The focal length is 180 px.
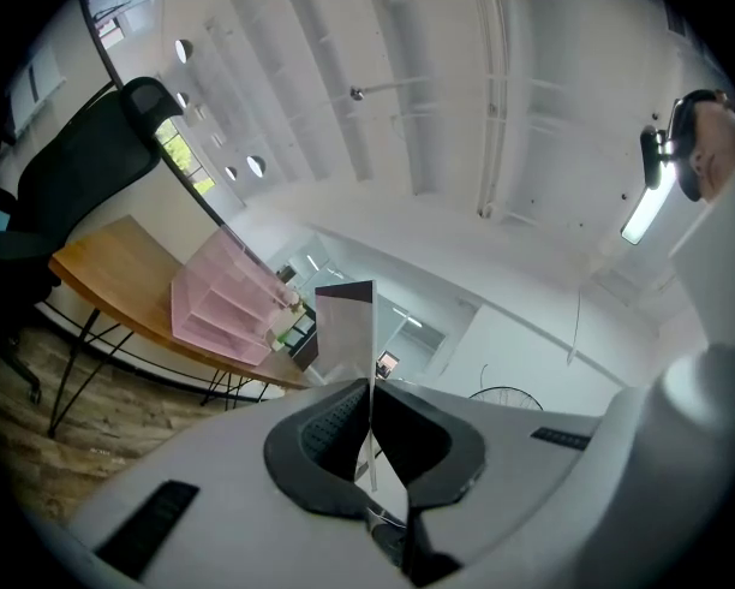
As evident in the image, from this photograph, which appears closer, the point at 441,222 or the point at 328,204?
the point at 441,222

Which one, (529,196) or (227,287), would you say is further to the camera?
(529,196)

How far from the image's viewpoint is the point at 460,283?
1.77 metres

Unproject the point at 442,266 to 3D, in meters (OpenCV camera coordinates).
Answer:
(0.840, -0.315, 1.927)

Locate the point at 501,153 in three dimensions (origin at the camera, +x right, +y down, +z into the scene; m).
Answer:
(1.432, -1.508, 1.362)

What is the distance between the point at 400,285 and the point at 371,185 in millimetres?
2217

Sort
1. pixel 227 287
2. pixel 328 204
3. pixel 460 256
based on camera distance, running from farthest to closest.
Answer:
pixel 328 204
pixel 460 256
pixel 227 287

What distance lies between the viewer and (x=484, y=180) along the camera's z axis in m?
1.73

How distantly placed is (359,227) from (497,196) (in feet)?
6.45

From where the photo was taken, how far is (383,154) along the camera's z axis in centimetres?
272.6

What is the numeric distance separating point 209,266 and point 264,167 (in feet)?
13.24

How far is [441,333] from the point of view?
3678mm

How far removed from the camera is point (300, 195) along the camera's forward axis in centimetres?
409.7

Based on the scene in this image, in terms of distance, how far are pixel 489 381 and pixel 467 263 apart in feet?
4.04

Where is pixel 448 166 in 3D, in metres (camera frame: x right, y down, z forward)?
(1.180, -1.868, 2.176)

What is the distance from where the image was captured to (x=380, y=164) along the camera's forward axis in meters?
2.95

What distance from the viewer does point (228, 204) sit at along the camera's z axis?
183.45 inches

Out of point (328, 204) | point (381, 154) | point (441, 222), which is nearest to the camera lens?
point (441, 222)

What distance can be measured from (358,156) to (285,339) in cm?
366.9

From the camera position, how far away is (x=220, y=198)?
4405 millimetres

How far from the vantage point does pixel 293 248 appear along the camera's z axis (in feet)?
11.65

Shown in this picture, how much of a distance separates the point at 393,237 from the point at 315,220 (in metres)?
1.70

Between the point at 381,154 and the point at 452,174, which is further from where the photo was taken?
the point at 381,154
